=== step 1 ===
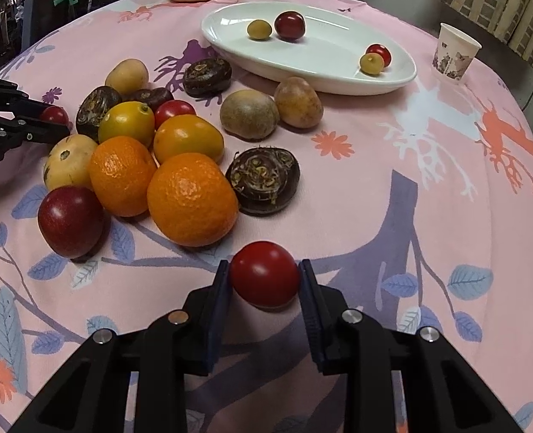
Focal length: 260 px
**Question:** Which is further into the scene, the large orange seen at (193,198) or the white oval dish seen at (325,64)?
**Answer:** white oval dish

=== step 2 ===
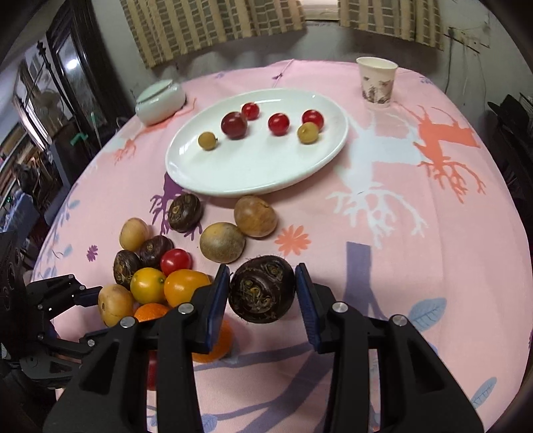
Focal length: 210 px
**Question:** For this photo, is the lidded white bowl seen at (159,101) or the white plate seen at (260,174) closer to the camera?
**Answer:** white plate

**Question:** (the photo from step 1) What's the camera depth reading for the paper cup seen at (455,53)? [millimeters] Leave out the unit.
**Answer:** 247

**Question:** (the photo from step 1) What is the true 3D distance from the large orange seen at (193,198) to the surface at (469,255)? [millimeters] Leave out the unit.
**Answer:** 185

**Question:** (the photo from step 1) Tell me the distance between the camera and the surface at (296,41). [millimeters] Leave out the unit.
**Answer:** 274

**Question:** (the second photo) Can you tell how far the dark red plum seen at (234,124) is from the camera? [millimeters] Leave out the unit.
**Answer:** 265

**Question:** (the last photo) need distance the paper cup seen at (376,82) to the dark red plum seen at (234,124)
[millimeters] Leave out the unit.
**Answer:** 242

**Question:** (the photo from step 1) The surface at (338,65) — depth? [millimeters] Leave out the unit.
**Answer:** 249

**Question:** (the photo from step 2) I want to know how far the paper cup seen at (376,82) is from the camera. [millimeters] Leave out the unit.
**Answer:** 240

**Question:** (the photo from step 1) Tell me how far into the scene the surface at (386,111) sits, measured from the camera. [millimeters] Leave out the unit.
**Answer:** 220

